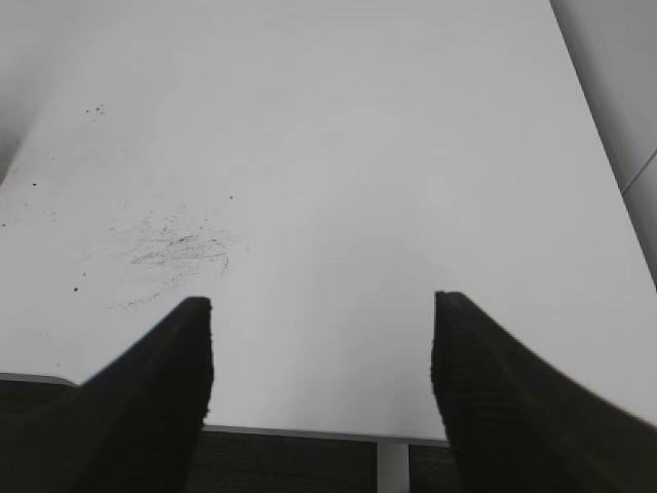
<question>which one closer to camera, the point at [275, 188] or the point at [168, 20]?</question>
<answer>point at [275, 188]</answer>
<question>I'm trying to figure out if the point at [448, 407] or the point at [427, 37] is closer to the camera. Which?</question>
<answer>point at [448, 407]</answer>
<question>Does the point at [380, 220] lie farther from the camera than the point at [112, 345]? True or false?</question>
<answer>true</answer>
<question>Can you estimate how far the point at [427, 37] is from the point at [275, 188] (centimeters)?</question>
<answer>28.3</answer>
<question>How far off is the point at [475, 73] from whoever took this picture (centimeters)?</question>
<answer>55.5</answer>
